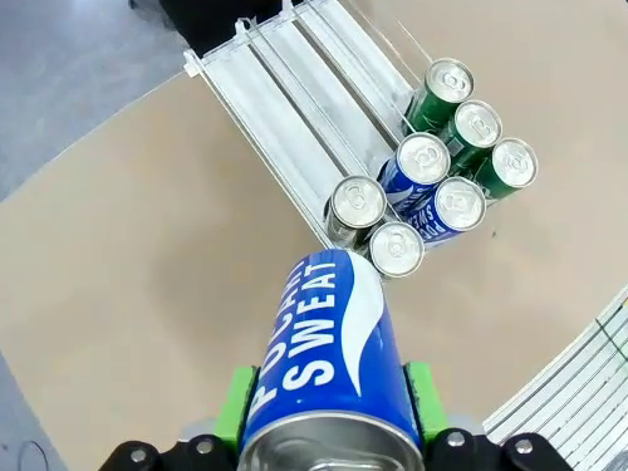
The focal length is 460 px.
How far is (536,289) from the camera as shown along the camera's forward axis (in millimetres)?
539

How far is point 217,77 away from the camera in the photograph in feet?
1.831

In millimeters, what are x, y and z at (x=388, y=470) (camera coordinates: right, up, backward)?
(18, -59, -102)

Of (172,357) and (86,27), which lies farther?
(86,27)

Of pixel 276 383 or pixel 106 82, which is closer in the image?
pixel 276 383

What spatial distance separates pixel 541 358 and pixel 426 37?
0.471 meters

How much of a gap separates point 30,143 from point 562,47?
5.490 feet

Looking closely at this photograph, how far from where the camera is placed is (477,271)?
539 mm

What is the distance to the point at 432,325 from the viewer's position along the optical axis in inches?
20.70

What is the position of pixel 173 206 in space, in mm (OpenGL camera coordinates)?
(-171, 36, -534)

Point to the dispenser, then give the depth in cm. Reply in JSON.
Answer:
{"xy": [284, 60], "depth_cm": 56.6}

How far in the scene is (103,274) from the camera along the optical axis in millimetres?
516

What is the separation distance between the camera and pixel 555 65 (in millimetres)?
597

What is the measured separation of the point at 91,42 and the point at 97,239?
1400 mm

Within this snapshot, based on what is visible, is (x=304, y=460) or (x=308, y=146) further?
(x=308, y=146)

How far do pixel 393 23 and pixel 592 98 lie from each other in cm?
33.3

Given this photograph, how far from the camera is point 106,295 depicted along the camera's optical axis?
512mm

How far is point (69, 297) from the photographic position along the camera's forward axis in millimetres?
509

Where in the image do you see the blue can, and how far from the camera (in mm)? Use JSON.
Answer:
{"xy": [329, 374], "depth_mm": 111}
